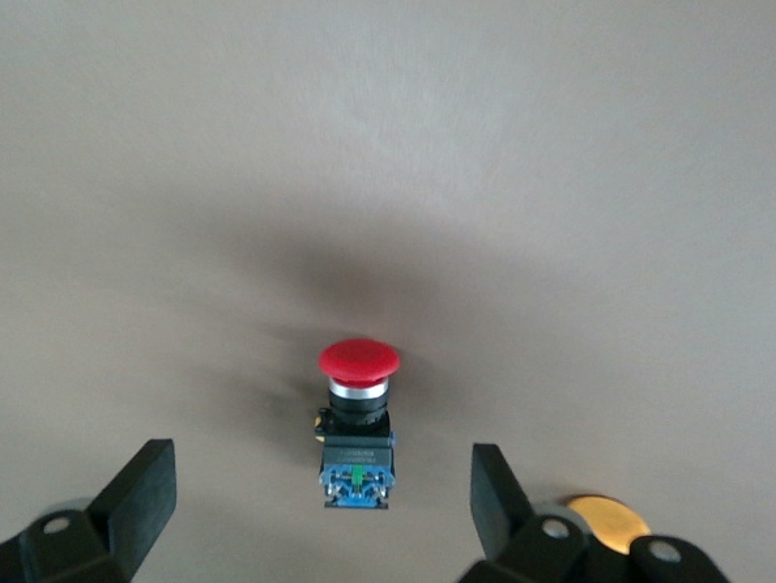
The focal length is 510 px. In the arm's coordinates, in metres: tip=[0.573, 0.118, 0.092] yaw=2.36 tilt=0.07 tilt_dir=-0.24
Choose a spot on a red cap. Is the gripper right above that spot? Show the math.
Red cap: at (359, 364)
Going straight down, the gripper lands at: (344, 382)
Gap right in the image ≈ 0.006 m
Gap up in the image ≈ 0.008 m
Image right, in the arm's axes = (cos(yaw), sin(yaw)) = (cos(2.36), sin(2.36)) = (-0.710, 0.704)
Image up, in the arm's axes = (-sin(yaw), cos(yaw)) = (-0.704, -0.710)
Move = gap right * image right + gap up * image up = 0.006 * (-0.710, 0.704) + 0.008 * (-0.704, -0.710) = (-0.010, -0.001) m
Target = tip + move = (0.573, 0.118) + (-0.010, -0.001) = (0.563, 0.117) m
Length of the move = sqrt((-0.010)^2 + (-0.001)^2) = 0.010 m
Lined up (within 0.02 m)? 0.010 < 0.02, so yes
